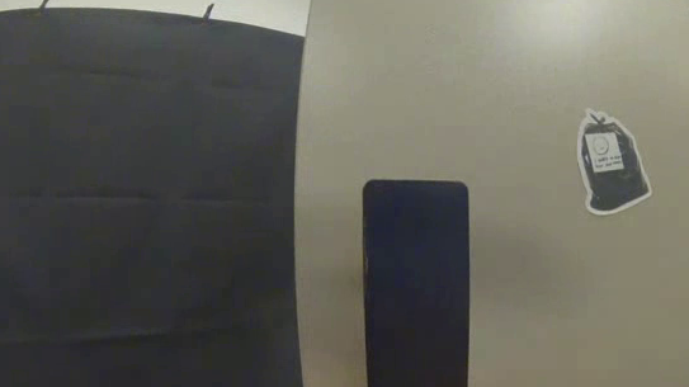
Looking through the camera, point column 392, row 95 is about 0.155 m away.
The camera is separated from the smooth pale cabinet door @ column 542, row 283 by 0.137 m.
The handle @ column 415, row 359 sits 0.111 m from the camera.
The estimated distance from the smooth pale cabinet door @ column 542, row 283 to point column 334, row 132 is 0.100 m.
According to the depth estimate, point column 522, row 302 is 0.136 m from the camera.
